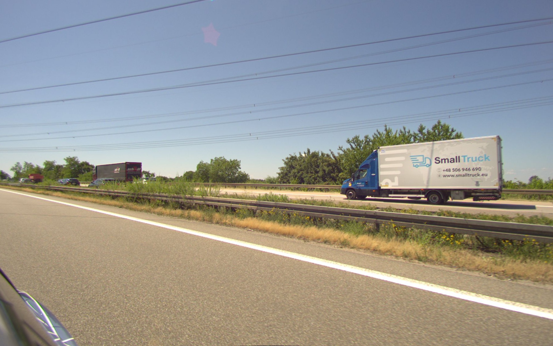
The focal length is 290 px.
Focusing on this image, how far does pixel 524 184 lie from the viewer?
13.4 m

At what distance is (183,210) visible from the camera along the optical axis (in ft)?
40.9

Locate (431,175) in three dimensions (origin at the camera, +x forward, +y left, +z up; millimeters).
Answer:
(16013, -8869, -181)

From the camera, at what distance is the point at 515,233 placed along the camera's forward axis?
5.06 m

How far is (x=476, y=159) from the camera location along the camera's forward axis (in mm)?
14671

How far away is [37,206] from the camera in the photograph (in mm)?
15481

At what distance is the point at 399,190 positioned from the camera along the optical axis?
17371 millimetres

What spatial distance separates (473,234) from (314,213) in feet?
11.8

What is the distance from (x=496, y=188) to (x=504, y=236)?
11.1m

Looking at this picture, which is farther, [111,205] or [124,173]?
[124,173]

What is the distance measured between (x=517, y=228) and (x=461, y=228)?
85cm

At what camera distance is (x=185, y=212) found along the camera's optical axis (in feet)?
38.3

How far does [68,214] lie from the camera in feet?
37.6

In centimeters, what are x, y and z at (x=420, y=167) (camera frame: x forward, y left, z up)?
(1641, -845, 26)

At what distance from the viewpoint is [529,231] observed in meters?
4.96

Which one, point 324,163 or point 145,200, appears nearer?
point 145,200

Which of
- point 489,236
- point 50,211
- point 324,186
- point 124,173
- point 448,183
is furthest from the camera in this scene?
point 124,173

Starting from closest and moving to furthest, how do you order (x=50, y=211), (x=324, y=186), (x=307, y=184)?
(x=50, y=211), (x=324, y=186), (x=307, y=184)

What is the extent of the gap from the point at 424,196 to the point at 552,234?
12154 mm

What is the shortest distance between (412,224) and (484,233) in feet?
4.09

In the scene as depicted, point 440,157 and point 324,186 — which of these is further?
point 324,186

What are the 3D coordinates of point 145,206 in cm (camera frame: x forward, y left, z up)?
(1468, 649, -168)

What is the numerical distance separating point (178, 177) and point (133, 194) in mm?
4657
